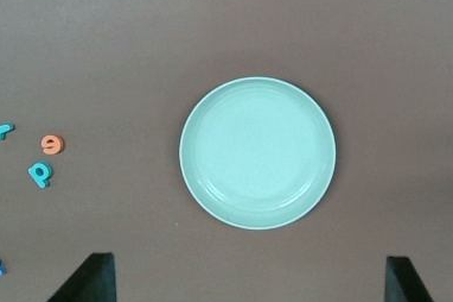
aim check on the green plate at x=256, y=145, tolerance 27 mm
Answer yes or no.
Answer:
no
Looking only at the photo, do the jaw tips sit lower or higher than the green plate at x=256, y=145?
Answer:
lower
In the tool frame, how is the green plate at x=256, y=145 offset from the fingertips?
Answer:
22 mm to the left, then 51 mm down, then 434 mm forward
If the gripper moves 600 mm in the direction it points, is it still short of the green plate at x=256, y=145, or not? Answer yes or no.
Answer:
no
